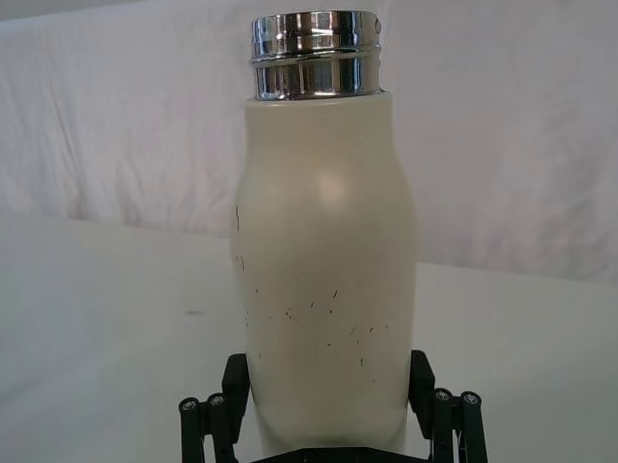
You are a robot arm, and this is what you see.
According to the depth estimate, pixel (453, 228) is 47.7 cm from the camera.
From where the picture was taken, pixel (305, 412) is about 13.8 cm away.
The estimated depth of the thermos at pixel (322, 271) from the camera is 11.7 cm.
